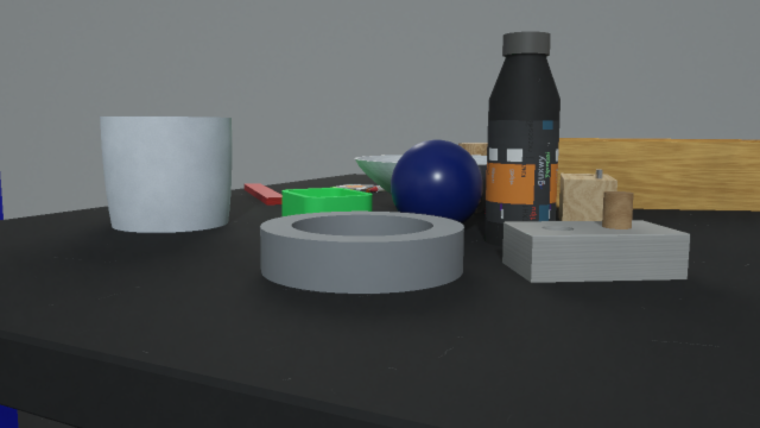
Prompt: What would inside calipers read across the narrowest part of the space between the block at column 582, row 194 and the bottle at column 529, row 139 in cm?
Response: 5.4

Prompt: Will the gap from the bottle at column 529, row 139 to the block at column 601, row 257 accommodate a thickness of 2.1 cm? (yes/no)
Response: yes

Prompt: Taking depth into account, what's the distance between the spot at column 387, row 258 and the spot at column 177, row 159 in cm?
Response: 22.3

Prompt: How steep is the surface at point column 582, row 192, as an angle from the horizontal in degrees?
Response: 90

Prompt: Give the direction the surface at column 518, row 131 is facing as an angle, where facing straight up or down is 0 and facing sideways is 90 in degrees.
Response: 90

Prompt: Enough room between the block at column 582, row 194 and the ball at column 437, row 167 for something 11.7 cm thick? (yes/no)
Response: no

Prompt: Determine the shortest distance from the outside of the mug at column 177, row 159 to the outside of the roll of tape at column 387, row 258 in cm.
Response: 11.8

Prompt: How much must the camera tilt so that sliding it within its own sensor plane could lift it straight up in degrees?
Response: 8

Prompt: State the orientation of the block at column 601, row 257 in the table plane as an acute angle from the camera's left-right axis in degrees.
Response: 6

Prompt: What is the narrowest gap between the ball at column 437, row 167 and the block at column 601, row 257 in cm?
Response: 8.0

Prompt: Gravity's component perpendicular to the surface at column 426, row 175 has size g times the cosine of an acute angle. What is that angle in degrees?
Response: 73

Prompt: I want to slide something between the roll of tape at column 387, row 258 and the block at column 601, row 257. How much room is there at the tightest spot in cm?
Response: 2.6

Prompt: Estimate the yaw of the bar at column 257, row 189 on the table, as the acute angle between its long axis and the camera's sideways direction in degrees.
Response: 71

